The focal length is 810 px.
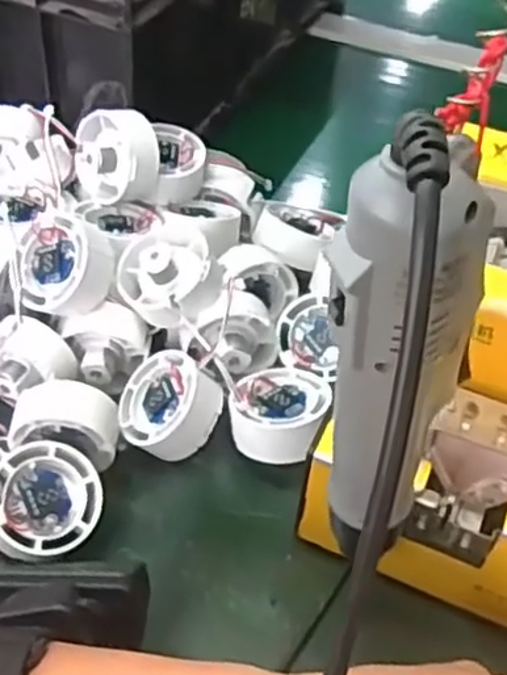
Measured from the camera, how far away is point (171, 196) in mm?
509

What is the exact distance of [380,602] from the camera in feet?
1.295

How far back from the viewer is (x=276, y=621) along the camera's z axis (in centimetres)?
38.3

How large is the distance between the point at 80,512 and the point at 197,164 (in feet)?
0.769

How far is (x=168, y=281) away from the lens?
439mm

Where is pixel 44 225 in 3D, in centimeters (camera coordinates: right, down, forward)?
(-11.4, -6.1, 43.6)

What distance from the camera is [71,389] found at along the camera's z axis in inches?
16.44

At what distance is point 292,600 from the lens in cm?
39.2

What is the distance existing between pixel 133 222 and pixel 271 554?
21.0cm

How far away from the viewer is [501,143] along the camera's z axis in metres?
0.401

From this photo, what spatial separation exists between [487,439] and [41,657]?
194mm

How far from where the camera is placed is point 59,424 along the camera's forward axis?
40.4 centimetres

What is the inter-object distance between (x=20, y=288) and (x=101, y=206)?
0.269ft

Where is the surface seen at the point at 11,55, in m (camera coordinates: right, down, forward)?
(-0.168, -0.195, 0.550)

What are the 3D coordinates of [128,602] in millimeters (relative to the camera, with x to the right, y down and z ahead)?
(-48, 101, 311)

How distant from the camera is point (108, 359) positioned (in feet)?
1.476
